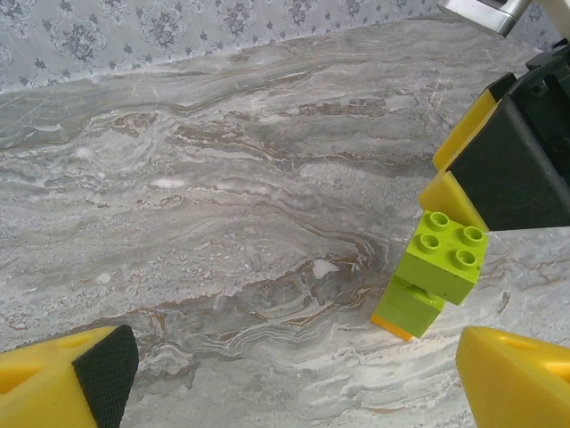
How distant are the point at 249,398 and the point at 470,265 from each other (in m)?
0.16

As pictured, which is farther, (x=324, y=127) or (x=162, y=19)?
(x=162, y=19)

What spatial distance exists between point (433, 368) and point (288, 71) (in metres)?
0.43

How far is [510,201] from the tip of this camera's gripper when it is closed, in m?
0.12

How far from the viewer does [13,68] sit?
456mm

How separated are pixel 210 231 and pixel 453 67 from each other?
1.564 feet

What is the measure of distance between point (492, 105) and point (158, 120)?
352 millimetres

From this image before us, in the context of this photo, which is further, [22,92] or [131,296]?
[22,92]

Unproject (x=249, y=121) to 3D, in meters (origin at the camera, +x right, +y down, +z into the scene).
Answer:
(-0.049, -0.114, 0.429)

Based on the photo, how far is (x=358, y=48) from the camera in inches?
22.77

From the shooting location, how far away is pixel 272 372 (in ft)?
0.79

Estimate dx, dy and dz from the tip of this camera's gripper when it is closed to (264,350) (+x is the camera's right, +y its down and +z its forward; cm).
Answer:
(-1.9, 6.2, 15.6)

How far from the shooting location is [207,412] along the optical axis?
22.2 cm

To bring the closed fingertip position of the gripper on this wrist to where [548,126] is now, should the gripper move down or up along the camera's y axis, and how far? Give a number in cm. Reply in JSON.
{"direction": "up", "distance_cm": 7.2}

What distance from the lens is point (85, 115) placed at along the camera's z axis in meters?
0.42

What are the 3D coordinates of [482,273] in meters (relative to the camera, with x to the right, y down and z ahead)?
(0.167, 0.051, 0.300)

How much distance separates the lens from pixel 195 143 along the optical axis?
1.307ft

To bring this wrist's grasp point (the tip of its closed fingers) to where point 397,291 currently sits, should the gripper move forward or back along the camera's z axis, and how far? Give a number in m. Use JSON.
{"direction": "forward", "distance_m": 0.107}

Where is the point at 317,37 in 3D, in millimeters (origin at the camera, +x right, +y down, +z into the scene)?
(48, -304, 599)

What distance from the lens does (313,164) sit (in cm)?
38.2

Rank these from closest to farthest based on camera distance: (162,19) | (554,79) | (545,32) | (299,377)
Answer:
1. (554,79)
2. (299,377)
3. (162,19)
4. (545,32)

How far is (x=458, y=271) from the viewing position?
154 mm

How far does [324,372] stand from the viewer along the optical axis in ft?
0.79

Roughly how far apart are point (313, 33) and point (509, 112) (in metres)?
0.56

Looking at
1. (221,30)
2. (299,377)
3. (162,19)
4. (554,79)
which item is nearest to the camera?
(554,79)

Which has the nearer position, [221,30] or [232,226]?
[232,226]

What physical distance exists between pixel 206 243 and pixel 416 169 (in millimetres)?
238
